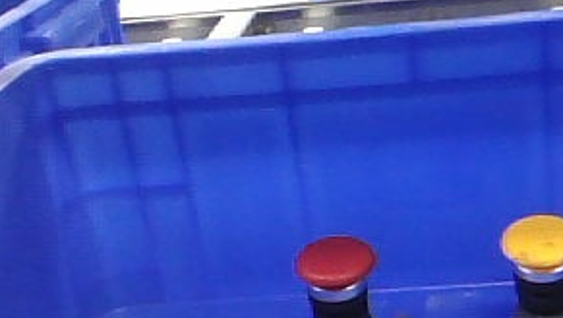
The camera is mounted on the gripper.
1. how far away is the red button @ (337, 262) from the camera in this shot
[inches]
Estimated at 18.0 in.
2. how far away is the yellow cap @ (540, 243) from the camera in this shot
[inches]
Estimated at 17.7 in.
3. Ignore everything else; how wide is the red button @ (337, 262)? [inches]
I'd estimate 1.5 in.
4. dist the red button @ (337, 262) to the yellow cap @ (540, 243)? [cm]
Straight line: 9.7 cm.
